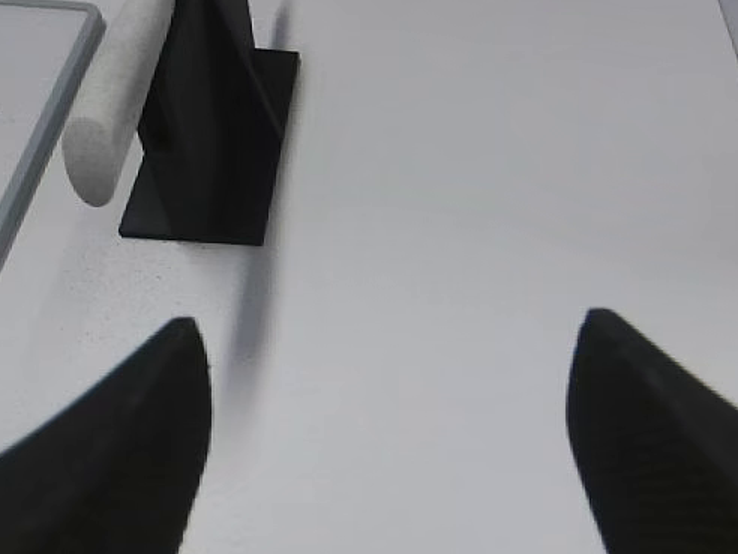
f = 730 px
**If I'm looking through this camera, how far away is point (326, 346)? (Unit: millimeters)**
It's roughly 380 millimeters from the lens.

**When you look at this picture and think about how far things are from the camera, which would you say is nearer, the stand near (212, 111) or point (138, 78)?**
It's point (138, 78).

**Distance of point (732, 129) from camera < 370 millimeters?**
No.

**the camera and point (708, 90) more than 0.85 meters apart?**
No.

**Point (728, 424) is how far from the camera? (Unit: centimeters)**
Looks like 8.4 centimeters.

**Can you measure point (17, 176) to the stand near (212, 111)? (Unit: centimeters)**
The distance is about 12.5 centimeters.

